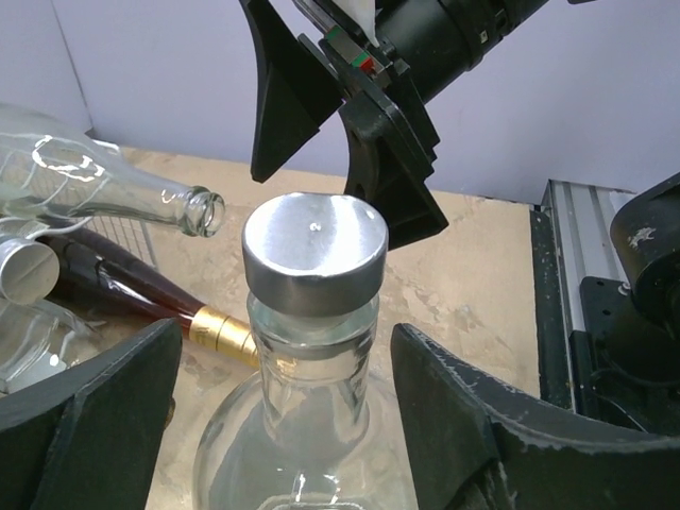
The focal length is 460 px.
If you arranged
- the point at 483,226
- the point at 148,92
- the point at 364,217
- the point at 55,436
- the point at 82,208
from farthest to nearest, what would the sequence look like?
the point at 148,92
the point at 483,226
the point at 82,208
the point at 364,217
the point at 55,436

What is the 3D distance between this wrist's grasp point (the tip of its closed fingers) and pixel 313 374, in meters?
0.037

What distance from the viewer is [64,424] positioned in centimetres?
7.5

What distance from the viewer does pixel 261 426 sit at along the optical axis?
0.477 feet

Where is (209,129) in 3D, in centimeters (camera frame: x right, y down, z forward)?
(-20.5, -19.8, 70.7)

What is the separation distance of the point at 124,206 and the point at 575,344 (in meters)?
0.369

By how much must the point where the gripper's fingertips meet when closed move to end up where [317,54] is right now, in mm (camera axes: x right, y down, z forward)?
(4, -142, 120)

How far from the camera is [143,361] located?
0.113 m

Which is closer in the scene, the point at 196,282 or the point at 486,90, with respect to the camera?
the point at 196,282

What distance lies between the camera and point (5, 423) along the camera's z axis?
0.217ft

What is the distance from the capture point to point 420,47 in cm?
21.5

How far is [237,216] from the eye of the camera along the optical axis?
21.48 inches

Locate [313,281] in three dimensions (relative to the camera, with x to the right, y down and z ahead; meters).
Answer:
(-0.005, 0.005, 0.093)

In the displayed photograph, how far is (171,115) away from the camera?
2.338 feet

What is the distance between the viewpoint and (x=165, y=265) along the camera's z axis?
1.538ft

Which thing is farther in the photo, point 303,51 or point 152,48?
point 152,48

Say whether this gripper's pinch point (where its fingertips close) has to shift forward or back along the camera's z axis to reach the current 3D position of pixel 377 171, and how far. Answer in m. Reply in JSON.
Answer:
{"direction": "forward", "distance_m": 0.050}

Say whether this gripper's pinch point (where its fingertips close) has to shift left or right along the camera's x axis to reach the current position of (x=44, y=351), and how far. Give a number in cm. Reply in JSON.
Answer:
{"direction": "left", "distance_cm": 17.7}

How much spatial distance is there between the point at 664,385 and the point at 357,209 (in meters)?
0.337

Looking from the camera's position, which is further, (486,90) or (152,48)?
(152,48)

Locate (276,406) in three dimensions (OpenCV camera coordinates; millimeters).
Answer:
(-18, 42, 127)

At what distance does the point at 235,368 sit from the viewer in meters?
0.368

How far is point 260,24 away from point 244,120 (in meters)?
0.457

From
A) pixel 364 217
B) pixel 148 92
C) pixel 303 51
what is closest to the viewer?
pixel 364 217

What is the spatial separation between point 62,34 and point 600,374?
2.720 feet

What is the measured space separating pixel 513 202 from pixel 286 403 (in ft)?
1.908

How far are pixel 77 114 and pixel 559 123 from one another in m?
0.728
